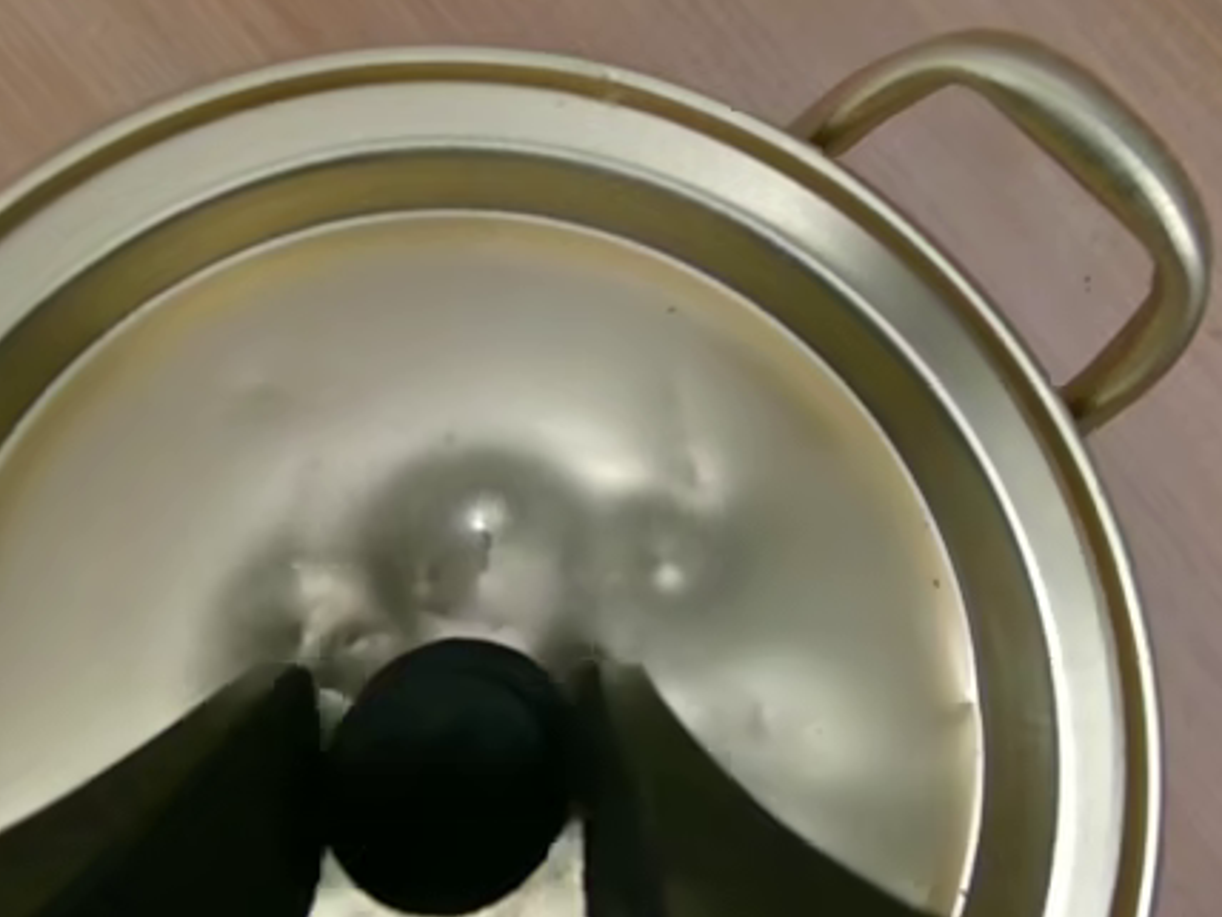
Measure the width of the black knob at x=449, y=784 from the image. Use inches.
~1.0 in.

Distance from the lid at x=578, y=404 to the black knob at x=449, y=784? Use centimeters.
~5.2 cm.

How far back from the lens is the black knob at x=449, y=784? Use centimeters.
~11.2 cm.

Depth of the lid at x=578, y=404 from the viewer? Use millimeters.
~143 mm.

